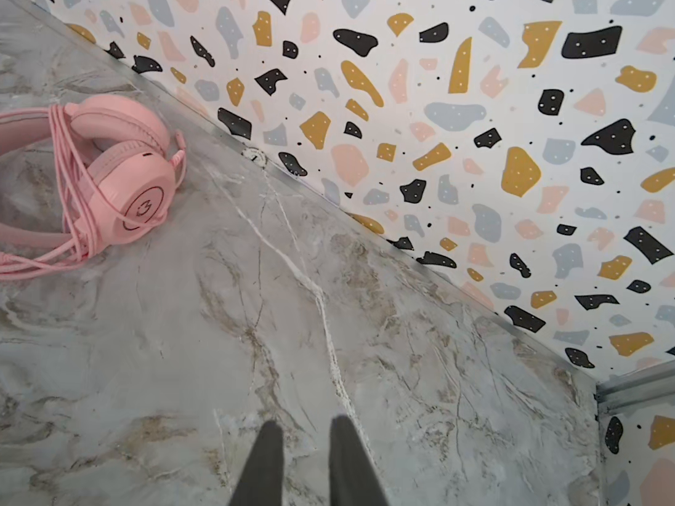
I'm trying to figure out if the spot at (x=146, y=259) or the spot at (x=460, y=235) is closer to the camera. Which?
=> The spot at (x=146, y=259).
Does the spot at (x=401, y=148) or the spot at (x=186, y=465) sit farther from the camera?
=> The spot at (x=401, y=148).
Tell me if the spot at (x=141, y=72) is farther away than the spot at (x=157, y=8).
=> Yes.
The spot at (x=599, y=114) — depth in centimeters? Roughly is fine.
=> Approximately 42 cm.
